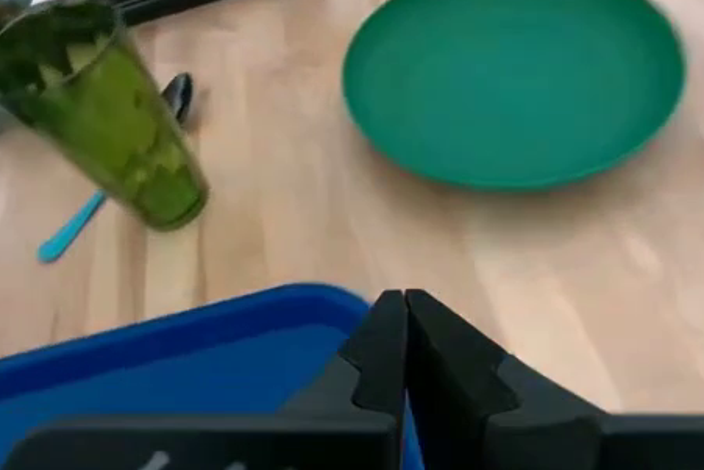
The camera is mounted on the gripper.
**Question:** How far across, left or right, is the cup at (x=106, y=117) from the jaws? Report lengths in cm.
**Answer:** Something like 15.5 cm left.

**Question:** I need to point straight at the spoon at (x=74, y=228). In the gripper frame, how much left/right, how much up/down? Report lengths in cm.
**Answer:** Move 23.9 cm left and 9.3 cm down.

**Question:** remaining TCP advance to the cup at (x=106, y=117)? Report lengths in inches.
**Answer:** Estimated 7.9 in.

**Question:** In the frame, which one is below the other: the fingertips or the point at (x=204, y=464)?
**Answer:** The point at (x=204, y=464) appears below the fingertips in the frame.

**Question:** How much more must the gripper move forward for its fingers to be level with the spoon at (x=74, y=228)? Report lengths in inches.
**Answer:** It's 11.3 in.

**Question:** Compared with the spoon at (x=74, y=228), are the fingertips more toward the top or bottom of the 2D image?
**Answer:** The fingertips are closer to the bottom edge than the spoon at (x=74, y=228).

